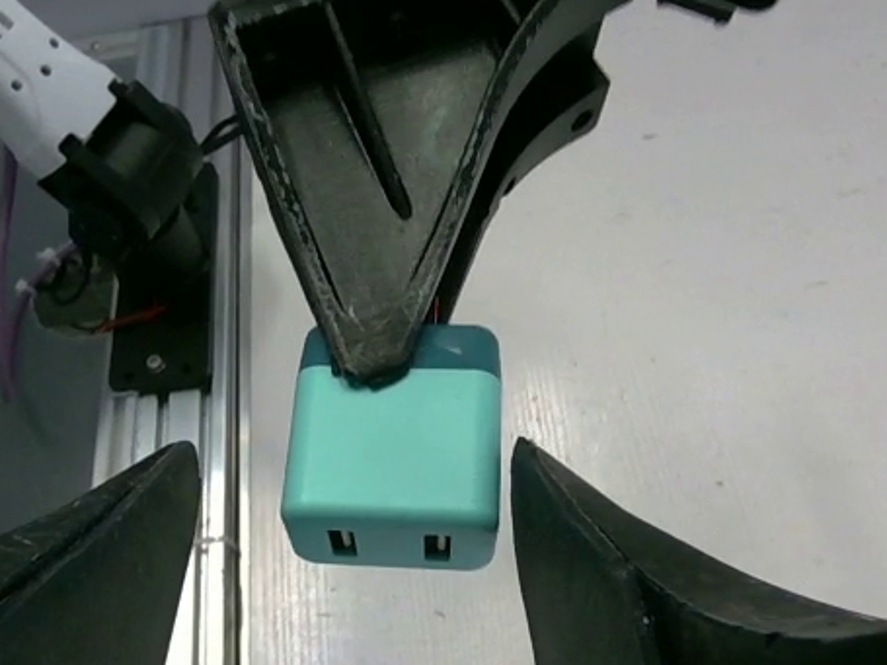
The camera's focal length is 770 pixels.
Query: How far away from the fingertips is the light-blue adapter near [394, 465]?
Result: 12mm.
